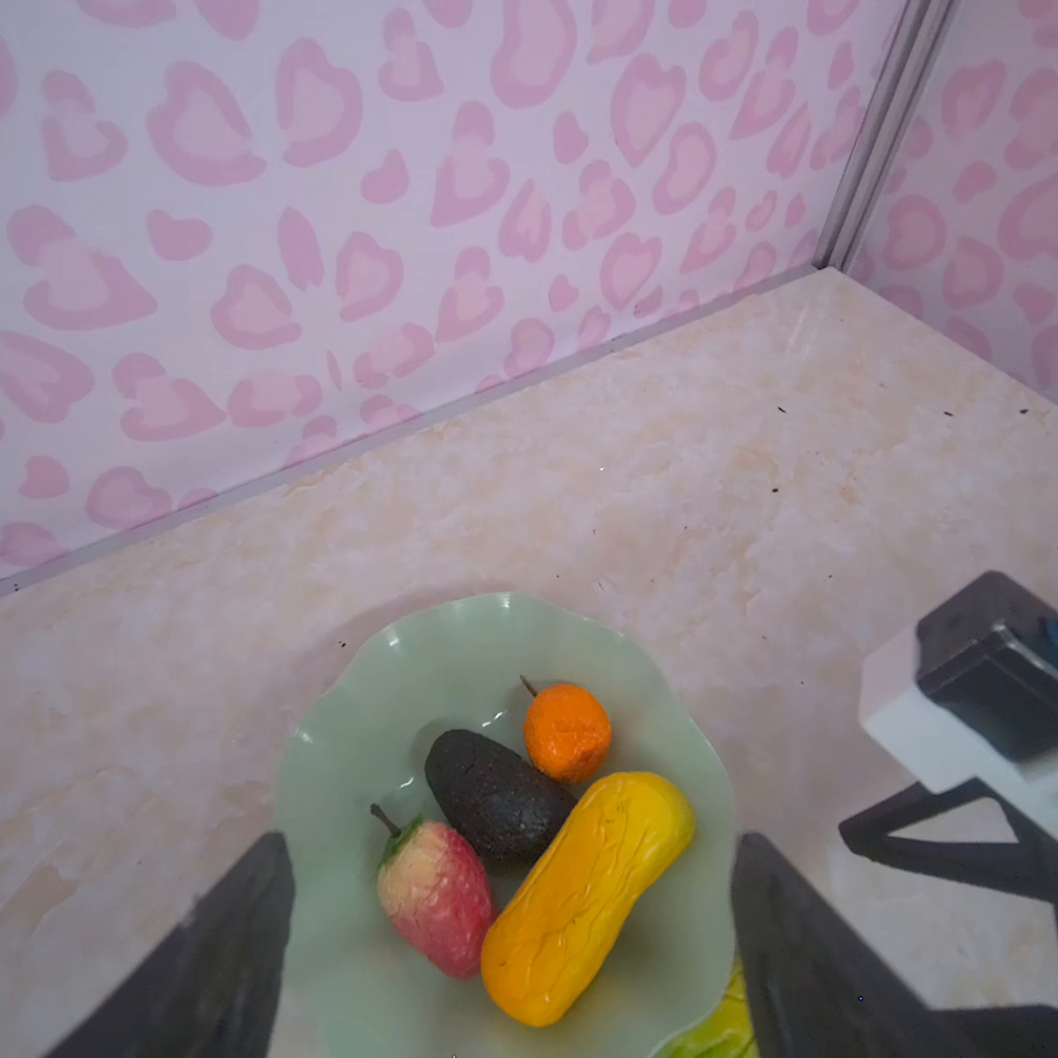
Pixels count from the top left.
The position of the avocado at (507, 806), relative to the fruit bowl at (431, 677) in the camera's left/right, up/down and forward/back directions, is 2 in right, 2 in down and 2 in back.
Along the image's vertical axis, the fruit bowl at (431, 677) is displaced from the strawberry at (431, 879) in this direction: up.
